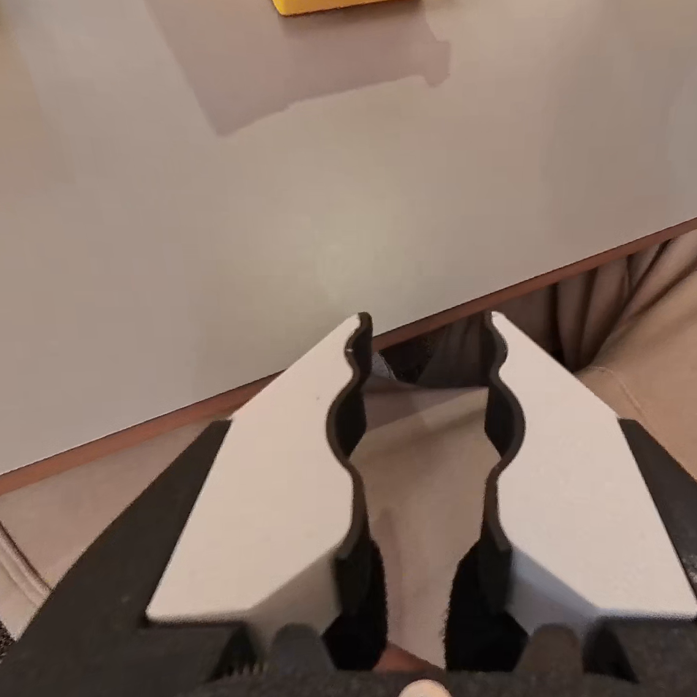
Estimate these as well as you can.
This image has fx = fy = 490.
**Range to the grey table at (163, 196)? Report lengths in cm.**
The camera is 21.3 cm from the grey table at (163, 196).

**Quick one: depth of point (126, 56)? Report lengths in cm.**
22.8 cm, roughly.

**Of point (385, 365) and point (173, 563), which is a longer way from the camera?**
Point (385, 365) is further.

